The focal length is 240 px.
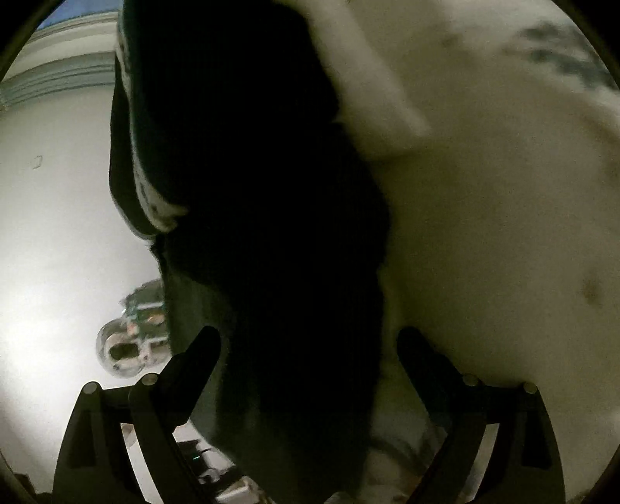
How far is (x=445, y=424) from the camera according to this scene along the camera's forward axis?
0.052m

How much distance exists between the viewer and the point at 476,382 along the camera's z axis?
5.7 centimetres

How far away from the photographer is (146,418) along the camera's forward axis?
0.044 metres

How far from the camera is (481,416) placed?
43mm

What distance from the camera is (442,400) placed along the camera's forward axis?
0.056 meters

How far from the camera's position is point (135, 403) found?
0.048 metres

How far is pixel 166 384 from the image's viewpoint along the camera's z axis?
6.3cm
